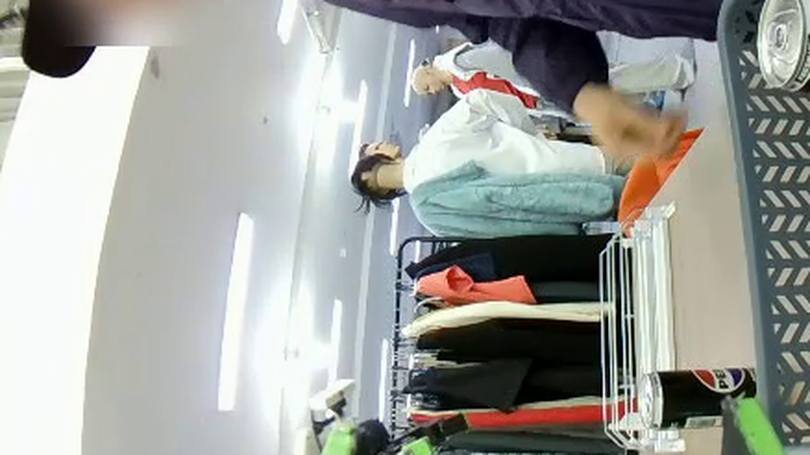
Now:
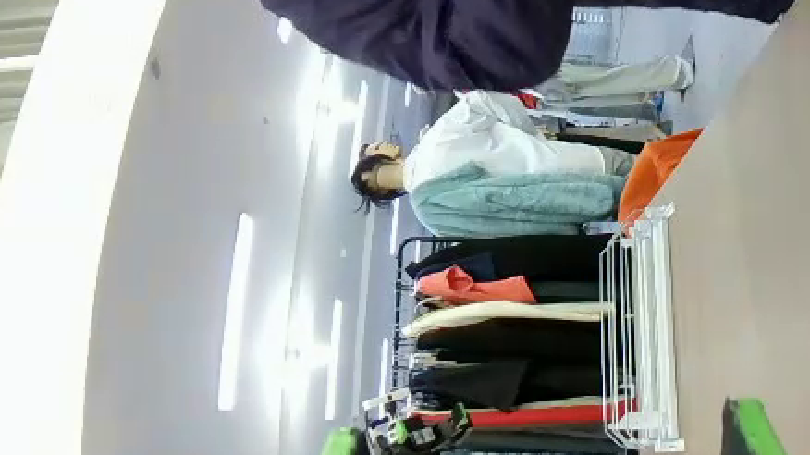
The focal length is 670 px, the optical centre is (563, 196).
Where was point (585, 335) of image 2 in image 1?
[585, 335]
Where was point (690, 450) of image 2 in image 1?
[691, 450]
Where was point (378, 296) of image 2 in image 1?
[377, 296]
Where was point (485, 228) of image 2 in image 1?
[485, 228]
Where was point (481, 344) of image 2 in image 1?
[481, 345]
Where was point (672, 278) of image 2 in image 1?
[672, 278]
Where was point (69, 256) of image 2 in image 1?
[68, 255]
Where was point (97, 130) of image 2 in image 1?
[96, 130]
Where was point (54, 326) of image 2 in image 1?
[53, 326]
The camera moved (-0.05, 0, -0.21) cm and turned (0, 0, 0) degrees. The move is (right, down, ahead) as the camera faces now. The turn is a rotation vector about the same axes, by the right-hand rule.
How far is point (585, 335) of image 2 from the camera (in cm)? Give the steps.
Same point in image 1: (585, 335)
Lens distortion: small
Corrected for the turn = (585, 335) rotated by (0, 0, 0) degrees = (585, 335)
Disparity in x = 585 − 585 = 0 px, too small to triangulate
Depth by eye ≈ 208.6 cm
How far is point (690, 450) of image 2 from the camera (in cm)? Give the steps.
Same point in image 1: (691, 450)
Lens distortion: too large to triangulate
Depth by eye ≈ 89.9 cm
